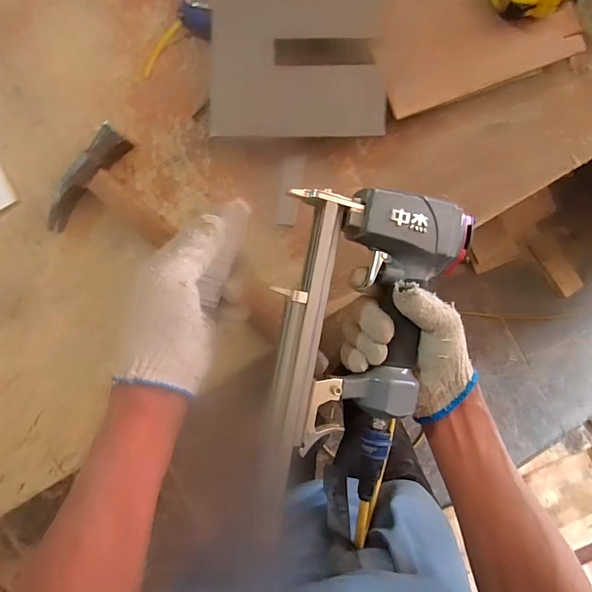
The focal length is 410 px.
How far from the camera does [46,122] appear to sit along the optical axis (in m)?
0.523

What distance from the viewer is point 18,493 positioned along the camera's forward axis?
21.07 inches

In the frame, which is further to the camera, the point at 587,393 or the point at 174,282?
the point at 587,393

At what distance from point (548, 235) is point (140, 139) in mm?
1199

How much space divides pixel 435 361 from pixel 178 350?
218 mm

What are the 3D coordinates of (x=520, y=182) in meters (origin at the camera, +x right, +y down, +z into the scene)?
(0.274, -0.138, 0.498)

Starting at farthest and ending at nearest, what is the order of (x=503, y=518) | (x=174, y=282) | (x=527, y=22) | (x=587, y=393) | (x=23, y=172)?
(x=587, y=393) → (x=23, y=172) → (x=527, y=22) → (x=503, y=518) → (x=174, y=282)

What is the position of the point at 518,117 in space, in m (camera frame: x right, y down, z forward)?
(0.269, -0.215, 0.494)

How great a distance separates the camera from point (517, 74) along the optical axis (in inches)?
18.95

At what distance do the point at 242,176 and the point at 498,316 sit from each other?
41.57 inches

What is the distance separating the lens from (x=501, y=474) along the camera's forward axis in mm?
359

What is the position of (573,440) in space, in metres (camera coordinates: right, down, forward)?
(0.900, 0.471, 1.304)

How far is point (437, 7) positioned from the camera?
0.474 m

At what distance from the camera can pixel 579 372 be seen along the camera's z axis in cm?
129.7

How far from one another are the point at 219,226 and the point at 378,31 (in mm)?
326

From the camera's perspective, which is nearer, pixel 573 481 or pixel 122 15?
pixel 122 15

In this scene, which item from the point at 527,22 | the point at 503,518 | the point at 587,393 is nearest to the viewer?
the point at 503,518

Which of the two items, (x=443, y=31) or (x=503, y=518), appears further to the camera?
(x=443, y=31)

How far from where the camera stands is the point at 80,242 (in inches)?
21.12

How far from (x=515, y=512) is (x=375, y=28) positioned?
0.518 metres

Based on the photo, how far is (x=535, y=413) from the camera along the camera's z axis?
1.310 m

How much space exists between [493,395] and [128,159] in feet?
4.105

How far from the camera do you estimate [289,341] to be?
0.331 metres
